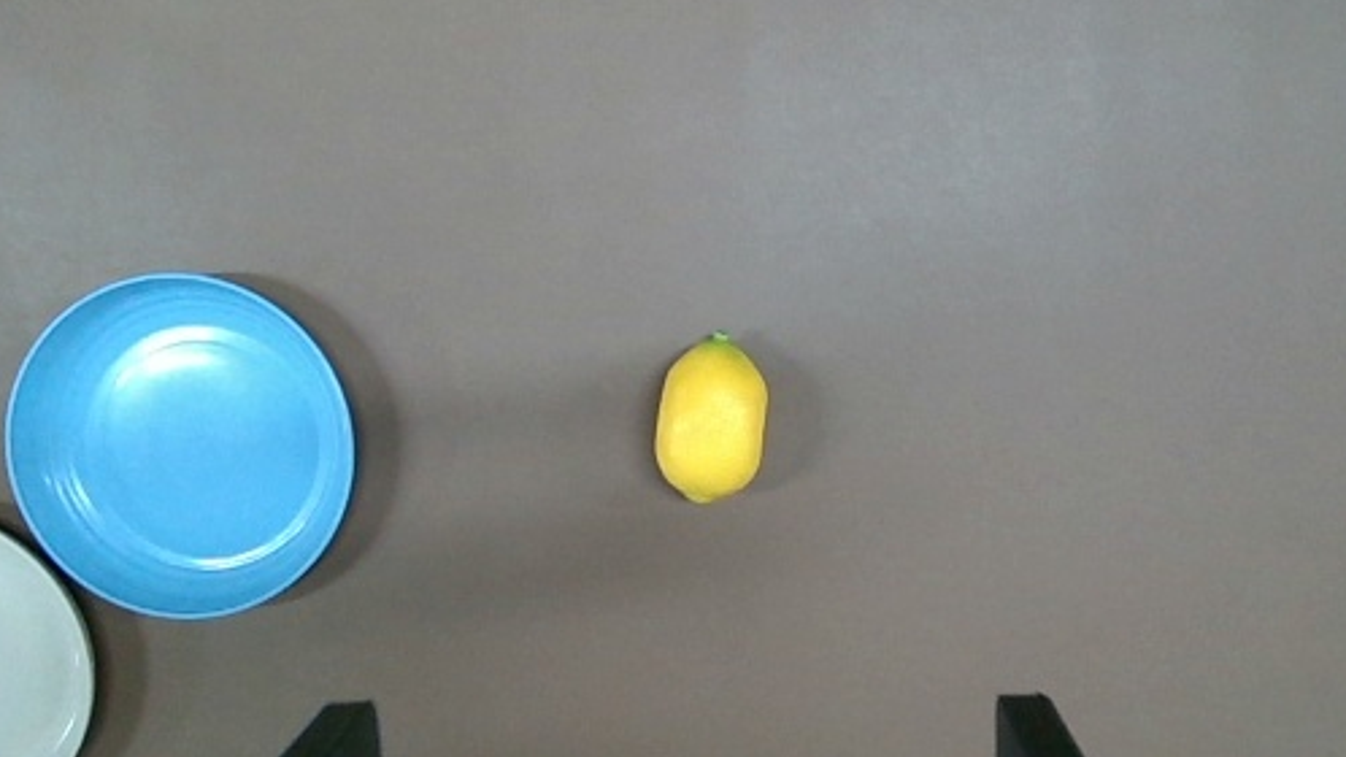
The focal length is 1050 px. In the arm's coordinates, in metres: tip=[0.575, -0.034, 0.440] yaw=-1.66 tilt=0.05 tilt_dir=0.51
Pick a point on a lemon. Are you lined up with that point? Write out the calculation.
Lemon: at (714, 417)
Going straight down, the gripper lands at: (756, 390)
Error right in the image ≈ -0.022 m
Error up in the image ≈ -0.013 m
Image right, in the arm's axes = (cos(yaw), sin(yaw)) = (cos(-1.66), sin(-1.66)) = (-0.089, -0.996)
Image up, in the arm's axes = (-sin(yaw), cos(yaw)) = (0.996, -0.089)
Move = error right * image right + error up * image up = -0.022 * (-0.089, -0.996) + (-0.013) * (0.996, -0.089) = (-0.011, 0.023) m
Goal = tip + move = (0.575, -0.034) + (-0.011, 0.023) = (0.564, -0.011) m
Distance to move = sqrt((-0.011)^2 + 0.023^2) = 0.025 m
Lined up (within 0.02 m)? 0.025 >= 0.02, so no
